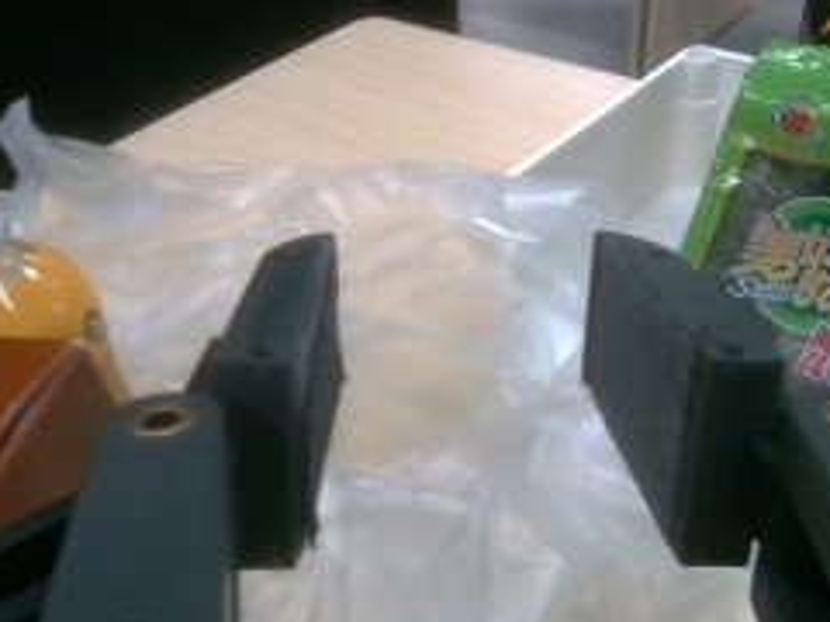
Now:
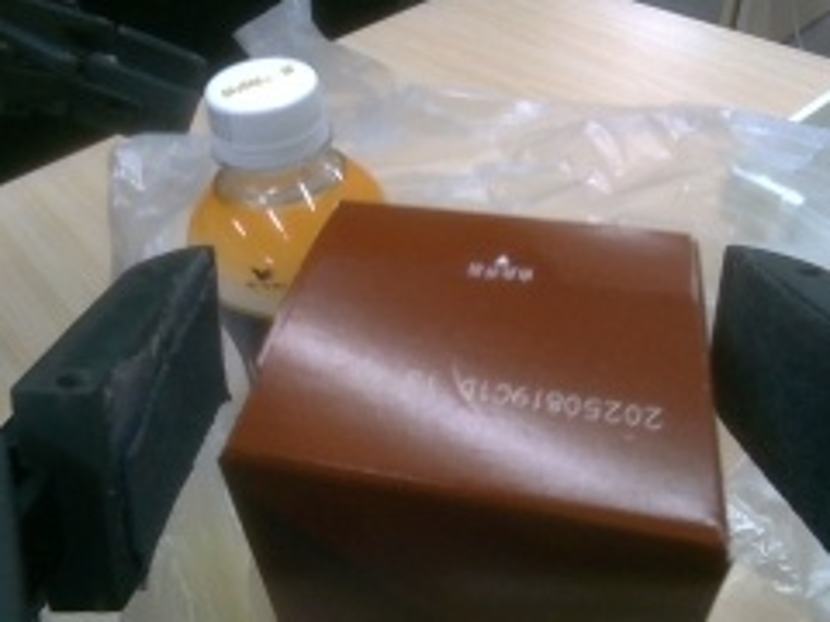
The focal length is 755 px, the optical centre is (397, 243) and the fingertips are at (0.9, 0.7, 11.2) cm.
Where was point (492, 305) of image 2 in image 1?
out of view
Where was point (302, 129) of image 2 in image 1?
out of view
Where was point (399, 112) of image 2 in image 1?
[147, 192]
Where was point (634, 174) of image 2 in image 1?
[363, 229]
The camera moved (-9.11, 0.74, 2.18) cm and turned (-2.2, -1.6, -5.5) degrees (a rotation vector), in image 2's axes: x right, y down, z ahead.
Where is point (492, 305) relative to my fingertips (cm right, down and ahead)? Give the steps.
Same point in image 1: out of view, so can't triangulate
Depth ≈ 7.5 cm
Right of the camera = (x - centre x) · depth / focal length = (492 - 397) · 7.5 / 755 = 0.9 cm
Down from the camera = (y - centre y) · depth / focal length = (305 - 243) · 7.5 / 755 = 0.6 cm
From the fingertips = (right, down, depth) - fingertips = (0.9, 0.6, 7.5) - (0.9, 0.7, 11.2) = (0.0, -0.1, -3.7) cm
Would the fingertips close on that exact spot? maybe
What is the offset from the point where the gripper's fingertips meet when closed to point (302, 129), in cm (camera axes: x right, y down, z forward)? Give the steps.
Same point in image 1: out of view, so can't triangulate
Depth ≈ 19.1 cm
Right of the camera = (x - centre x) · depth / focal length = (302 - 397) · 19.1 / 755 = -2.4 cm
Down from the camera = (y - centre y) · depth / focal length = (129 - 243) · 19.1 / 755 = -2.9 cm
From the fingertips = (right, down, depth) - fingertips = (-2.4, -2.9, 19.1) - (0.9, 0.7, 11.2) = (-3.3, -3.6, 7.9) cm
Would the fingertips close on that exact spot? no
